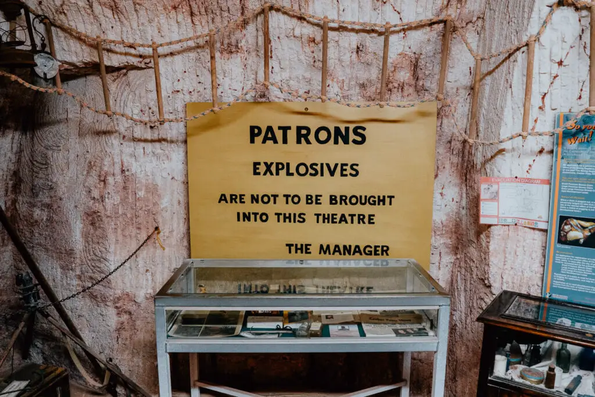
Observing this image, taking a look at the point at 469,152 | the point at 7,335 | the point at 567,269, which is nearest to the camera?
the point at 567,269

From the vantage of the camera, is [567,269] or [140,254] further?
[140,254]

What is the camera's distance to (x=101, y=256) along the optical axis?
258 cm

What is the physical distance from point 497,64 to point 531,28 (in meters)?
0.23

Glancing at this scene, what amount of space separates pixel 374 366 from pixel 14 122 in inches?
120

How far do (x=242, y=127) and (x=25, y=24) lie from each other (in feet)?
5.00

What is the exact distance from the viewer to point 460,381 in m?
2.36

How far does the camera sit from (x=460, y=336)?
7.81 feet

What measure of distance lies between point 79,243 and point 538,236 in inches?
113

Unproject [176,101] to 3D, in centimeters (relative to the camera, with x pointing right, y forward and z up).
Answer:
(-78, 241, 63)

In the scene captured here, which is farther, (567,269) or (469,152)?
(469,152)

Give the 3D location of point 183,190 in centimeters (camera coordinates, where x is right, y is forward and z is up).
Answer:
(-76, 250, 5)

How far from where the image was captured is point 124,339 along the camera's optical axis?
8.70 feet

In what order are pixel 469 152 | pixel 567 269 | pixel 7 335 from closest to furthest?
pixel 567 269 < pixel 469 152 < pixel 7 335

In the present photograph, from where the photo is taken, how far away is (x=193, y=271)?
2.37 m

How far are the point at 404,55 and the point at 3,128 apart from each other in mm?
2768

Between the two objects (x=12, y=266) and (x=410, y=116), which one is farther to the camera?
(x=12, y=266)

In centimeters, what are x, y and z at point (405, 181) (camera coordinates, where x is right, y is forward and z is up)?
(70, 239, 11)

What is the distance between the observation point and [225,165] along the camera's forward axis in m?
2.43

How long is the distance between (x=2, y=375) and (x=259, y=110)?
2.30 metres

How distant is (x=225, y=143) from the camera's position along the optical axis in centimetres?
241

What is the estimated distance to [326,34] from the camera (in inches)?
85.9

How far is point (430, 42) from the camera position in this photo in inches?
90.7
